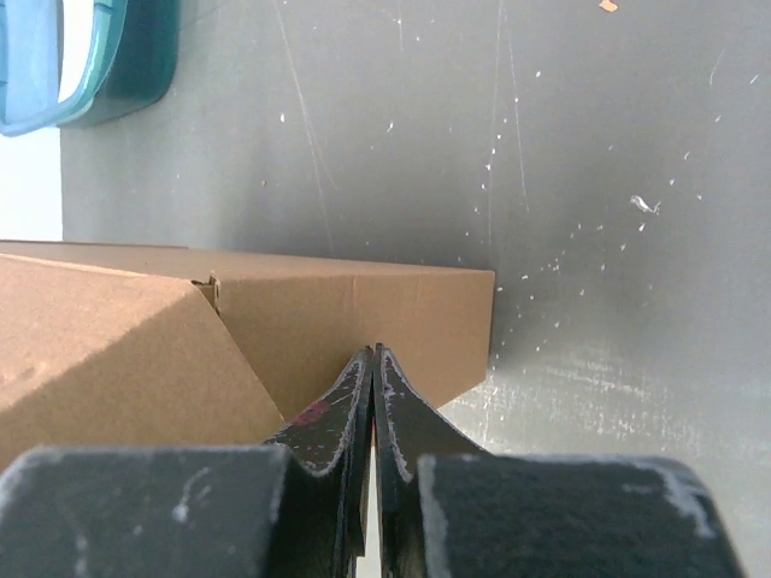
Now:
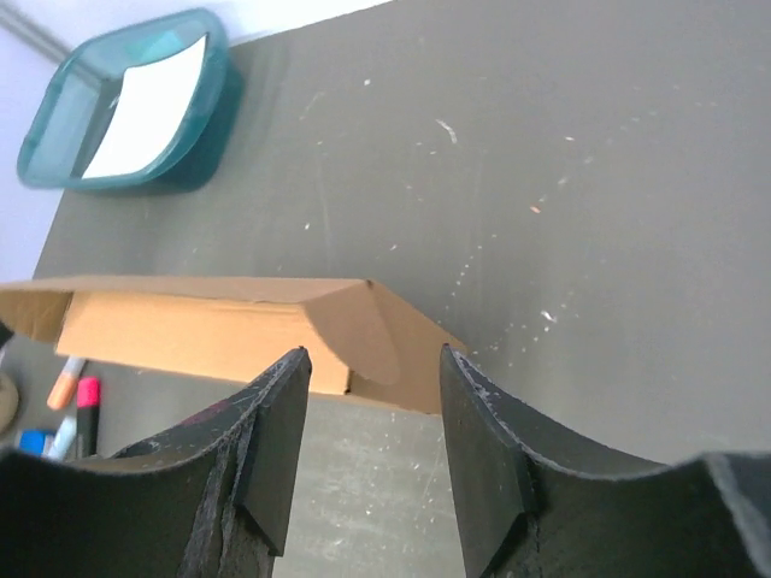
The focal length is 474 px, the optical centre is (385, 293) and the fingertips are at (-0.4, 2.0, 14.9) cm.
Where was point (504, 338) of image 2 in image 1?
[568, 251]
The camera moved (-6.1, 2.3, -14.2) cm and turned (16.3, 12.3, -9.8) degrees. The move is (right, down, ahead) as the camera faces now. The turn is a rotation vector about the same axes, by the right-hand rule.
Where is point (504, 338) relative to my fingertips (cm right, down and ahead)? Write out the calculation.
Match in image 1: (568, 251)
Lens distortion: small
With the camera's turn undone = (568, 251) rotated by (-16.3, -12.3, 9.8) degrees = (454, 408)
Parallax in y = 408 - 338 = 70 px
Pixels from centre = 408 - 293 = 115 px
Depth = (focal length · move down - pixels from centre · move ahead) / parallax = (474 · 2.3 - 115 · (-14.2)) / 70 = (1090.2 - (-1633)) / 70 = 2723.2 / 70 = 38.9 cm
Right of the camera = (x - centre x) · depth / focal length = (504 - 385) · 38.9 / 474 = 9.8 cm
Down from the camera = (y - centre y) · depth / focal length = (338 - 293) · 38.9 / 474 = 3.7 cm
Offset = (right, down, depth) - fingertips = (9.8, 3.7, 38.9) - (-0.4, 2.0, 14.9) = (10.2, 1.7, 24.0) cm
Between the fingers? no
